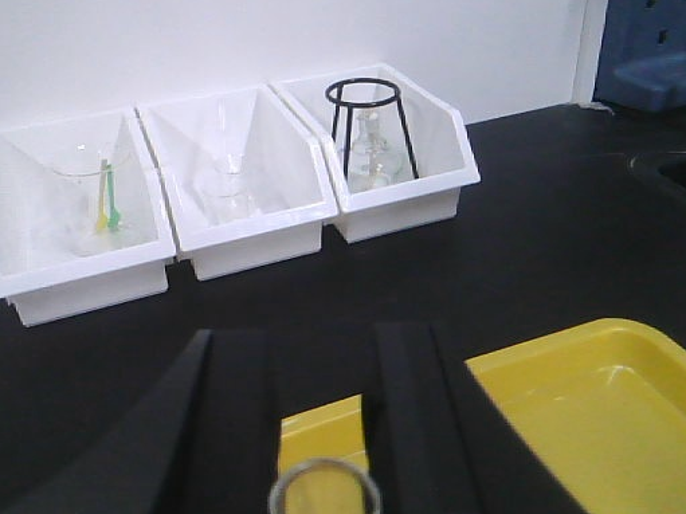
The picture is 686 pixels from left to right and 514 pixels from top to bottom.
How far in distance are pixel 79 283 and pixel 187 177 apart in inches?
9.20

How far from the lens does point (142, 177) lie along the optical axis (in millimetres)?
594

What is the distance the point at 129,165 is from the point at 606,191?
0.521 m

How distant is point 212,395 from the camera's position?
9.7 cm

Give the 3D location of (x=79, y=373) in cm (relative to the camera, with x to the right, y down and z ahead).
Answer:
(-21.5, 9.5, 54.4)

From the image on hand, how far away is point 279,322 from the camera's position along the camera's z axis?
0.587 m

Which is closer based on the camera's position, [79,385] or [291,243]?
[79,385]

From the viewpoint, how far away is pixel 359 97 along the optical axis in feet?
2.389

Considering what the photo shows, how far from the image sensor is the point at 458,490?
79 mm

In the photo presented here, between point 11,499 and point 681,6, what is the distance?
98.9 centimetres

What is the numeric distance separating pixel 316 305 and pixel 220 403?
1.680 feet

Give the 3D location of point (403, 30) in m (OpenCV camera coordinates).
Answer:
(0.076, -0.283, 0.813)

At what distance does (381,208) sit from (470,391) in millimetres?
577

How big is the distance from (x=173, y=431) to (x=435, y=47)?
827mm

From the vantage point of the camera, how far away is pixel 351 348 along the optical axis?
559mm

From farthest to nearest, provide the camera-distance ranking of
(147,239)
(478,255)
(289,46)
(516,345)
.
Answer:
(289,46) → (478,255) → (147,239) → (516,345)

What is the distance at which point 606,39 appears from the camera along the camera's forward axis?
92.2 cm

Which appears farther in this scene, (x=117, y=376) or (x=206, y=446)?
(x=117, y=376)

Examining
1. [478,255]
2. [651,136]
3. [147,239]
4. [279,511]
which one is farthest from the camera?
[651,136]

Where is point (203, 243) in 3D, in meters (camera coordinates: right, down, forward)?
(-0.126, -0.012, 0.592)

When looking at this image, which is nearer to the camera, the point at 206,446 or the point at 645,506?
the point at 206,446

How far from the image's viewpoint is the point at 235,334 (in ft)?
0.373

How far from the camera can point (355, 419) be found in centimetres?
46.2
